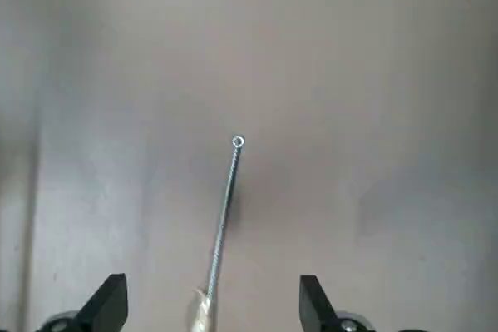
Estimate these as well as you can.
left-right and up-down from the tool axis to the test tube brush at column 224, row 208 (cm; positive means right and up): [0.3, 2.4]
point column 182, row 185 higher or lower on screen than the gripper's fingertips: higher
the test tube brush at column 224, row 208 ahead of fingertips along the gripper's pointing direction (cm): 4.7
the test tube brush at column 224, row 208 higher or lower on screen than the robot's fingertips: higher
